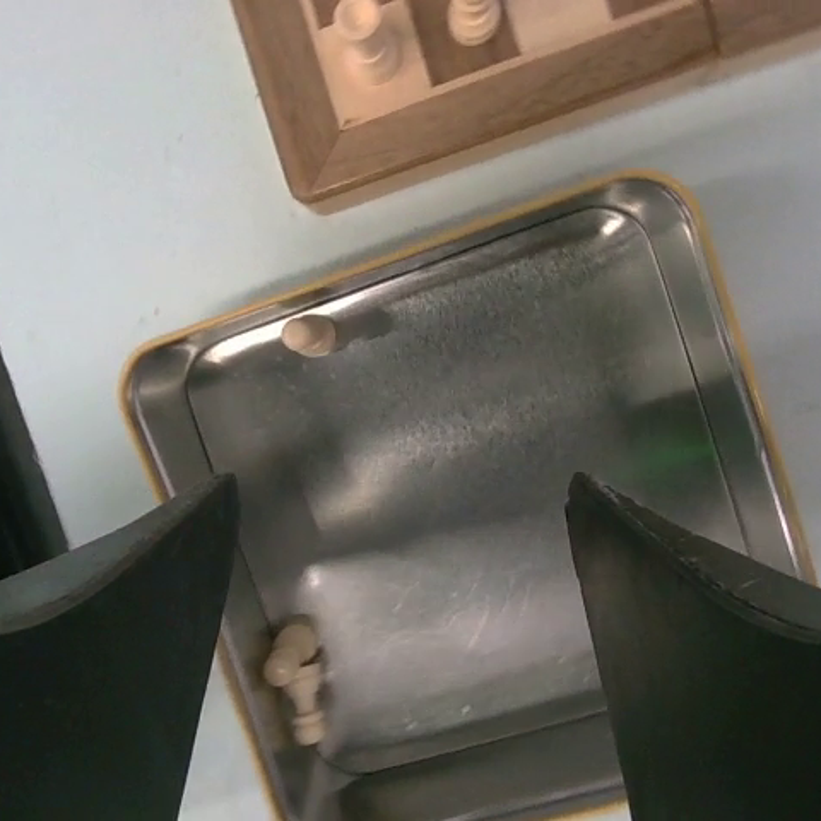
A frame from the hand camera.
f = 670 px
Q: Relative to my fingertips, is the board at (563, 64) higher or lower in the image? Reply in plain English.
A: In the image, the board at (563, 64) appears higher than the fingertips.
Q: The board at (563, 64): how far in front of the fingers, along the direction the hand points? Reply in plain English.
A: To be level with the board at (563, 64), the gripper must still advance 140 mm.
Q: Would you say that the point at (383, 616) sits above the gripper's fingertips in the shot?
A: No.
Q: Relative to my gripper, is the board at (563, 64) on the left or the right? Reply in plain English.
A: With the gripper as reference, the board at (563, 64) sits to the right.
